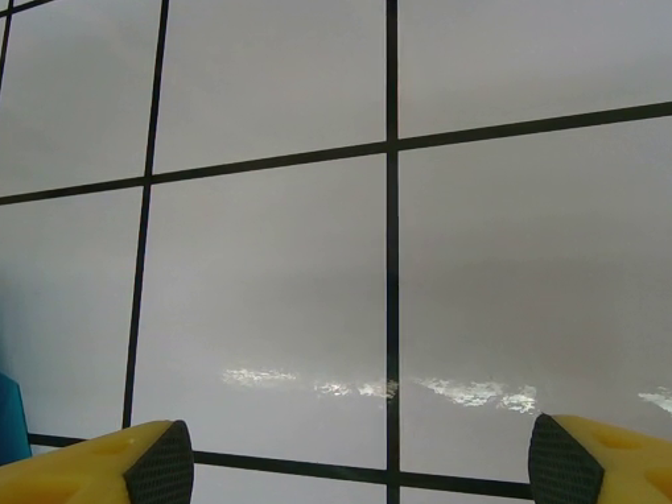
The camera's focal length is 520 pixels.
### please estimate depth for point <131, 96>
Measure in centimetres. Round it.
22 cm

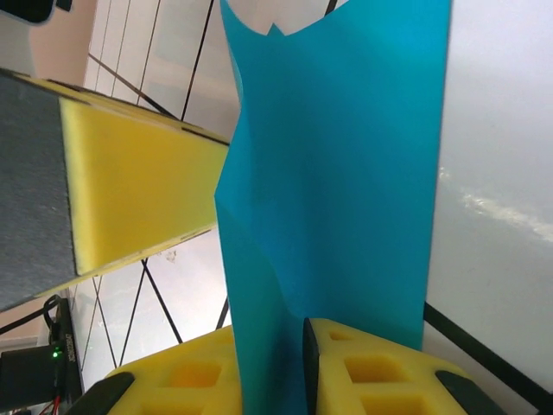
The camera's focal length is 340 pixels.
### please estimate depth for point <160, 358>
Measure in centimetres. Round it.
7 cm

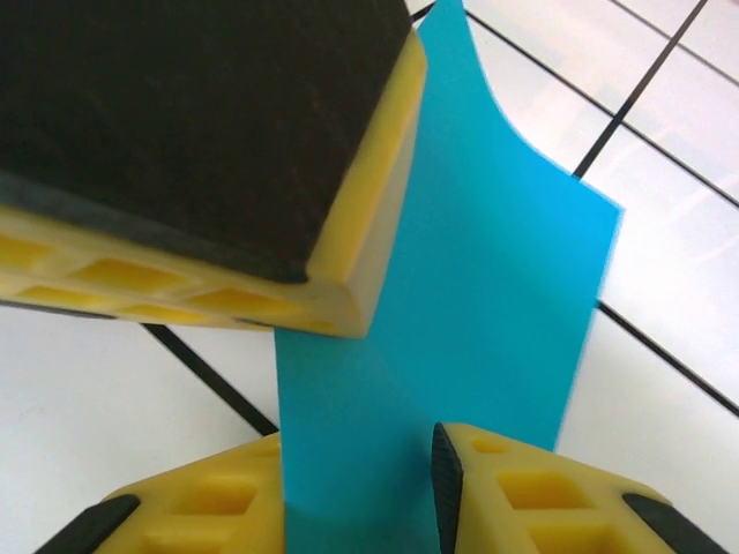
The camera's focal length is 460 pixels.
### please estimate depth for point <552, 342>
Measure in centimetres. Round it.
13 cm

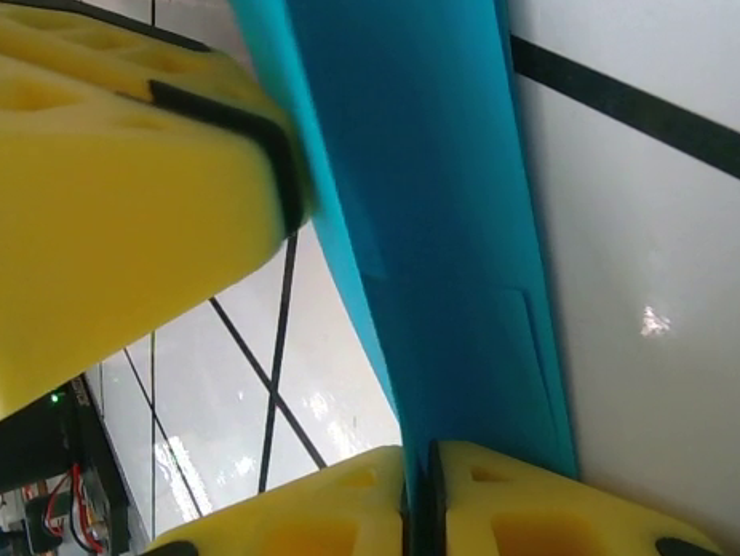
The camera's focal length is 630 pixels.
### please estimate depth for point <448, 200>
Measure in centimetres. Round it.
8 cm

